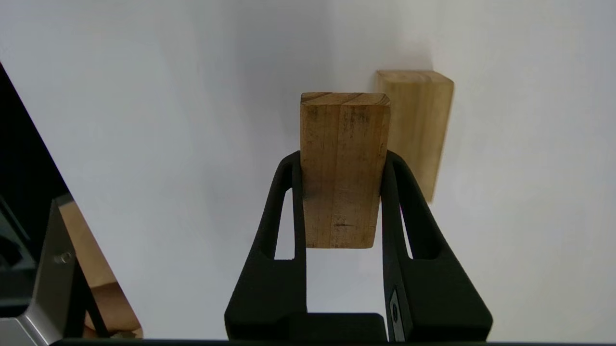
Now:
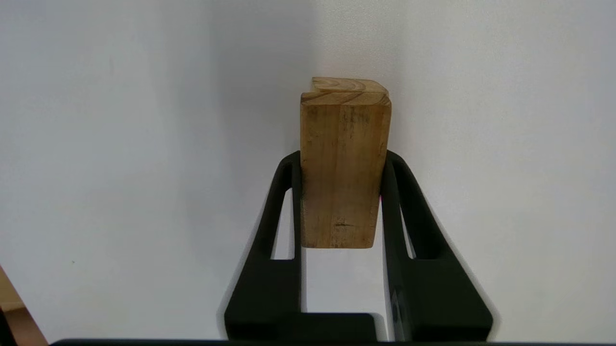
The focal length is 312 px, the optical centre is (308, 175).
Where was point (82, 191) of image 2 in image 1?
[164, 179]
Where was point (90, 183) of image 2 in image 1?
[171, 171]
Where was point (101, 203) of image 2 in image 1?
[180, 189]
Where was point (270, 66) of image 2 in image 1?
[333, 61]
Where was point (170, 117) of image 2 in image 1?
[242, 111]
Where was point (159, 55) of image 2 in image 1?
[234, 55]
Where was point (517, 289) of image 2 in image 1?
[565, 267]
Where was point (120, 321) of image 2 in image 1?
[192, 295]
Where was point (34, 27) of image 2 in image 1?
[131, 37]
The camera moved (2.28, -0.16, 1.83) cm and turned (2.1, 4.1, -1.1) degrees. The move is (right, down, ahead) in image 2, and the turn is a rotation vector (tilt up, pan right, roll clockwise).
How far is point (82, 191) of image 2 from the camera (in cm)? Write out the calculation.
Match in image 1: (164, 179)
Lens distortion: small
Corrected for the turn = (164, 179) rotated by (-2.1, -4.1, 1.1) degrees = (136, 188)
Shift in x = 136 - 82 = 54 px
Pixels from centre = 136 - 308 = -172 px
Depth = (focal length · move right - pixels from centre · move ahead) / shift = (312 · 2.28 - (-172) · 1.83) / 54 = (711.36 - (-314.76)) / 54 = 1026.12 / 54 = 19.0 cm
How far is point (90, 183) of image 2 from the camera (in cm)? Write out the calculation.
Match in image 1: (171, 171)
Lens distortion: small
Corrected for the turn = (171, 171) rotated by (-2.1, -4.1, 1.1) degrees = (143, 180)
Shift in x = 143 - 90 = 53 px
Pixels from centre = 143 - 308 = -165 px
Depth = (focal length · move right - pixels from centre · move ahead) / shift = (312 · 2.28 - (-165) · 1.83) / 53 = (711.36 - (-301.95)) / 53 = 1013.31 / 53 = 19.1 cm
